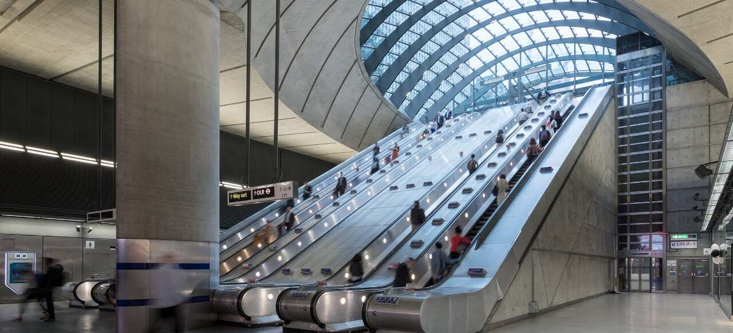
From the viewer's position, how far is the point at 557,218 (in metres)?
16.0

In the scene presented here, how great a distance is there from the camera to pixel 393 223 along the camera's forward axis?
16016mm

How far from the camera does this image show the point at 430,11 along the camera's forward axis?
4019 cm

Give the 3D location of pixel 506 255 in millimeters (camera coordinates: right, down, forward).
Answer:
(2977, 1899, 11906)

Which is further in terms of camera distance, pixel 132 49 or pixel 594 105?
pixel 594 105

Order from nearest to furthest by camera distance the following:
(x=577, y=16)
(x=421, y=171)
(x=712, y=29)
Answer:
(x=712, y=29) < (x=421, y=171) < (x=577, y=16)

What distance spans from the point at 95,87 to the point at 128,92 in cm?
1033

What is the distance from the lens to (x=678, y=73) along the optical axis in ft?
90.8

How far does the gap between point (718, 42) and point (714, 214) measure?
20.4ft

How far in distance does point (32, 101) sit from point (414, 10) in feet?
89.1

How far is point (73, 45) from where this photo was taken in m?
15.5

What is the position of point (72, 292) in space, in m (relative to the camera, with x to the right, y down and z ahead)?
(-7.83, 3.34, 14.91)

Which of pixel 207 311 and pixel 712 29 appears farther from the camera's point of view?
pixel 712 29

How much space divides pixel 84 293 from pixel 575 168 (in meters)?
15.2

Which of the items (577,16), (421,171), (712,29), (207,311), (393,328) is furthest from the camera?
(577,16)

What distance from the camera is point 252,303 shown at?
11.0m

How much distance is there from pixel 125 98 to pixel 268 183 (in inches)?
781

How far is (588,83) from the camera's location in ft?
147

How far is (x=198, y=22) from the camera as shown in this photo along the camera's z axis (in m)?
11.2

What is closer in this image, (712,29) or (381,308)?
(381,308)

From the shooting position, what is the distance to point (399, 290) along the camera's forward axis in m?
9.83

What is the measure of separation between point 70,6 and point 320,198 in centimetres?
1106

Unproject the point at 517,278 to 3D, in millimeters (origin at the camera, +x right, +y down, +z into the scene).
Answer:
(3347, 2489, 12422)
